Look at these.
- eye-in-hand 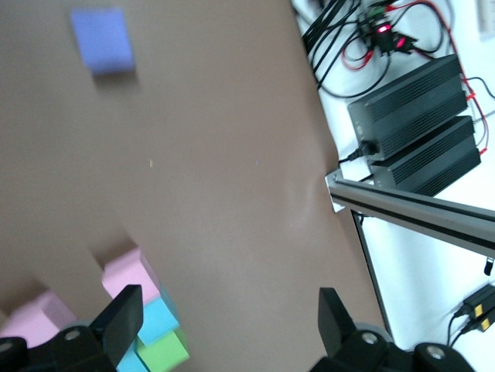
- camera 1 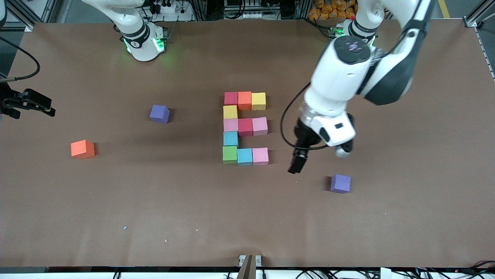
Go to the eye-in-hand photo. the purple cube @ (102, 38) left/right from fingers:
6.8 inches to the left
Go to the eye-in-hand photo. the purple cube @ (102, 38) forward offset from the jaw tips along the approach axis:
8.9 inches
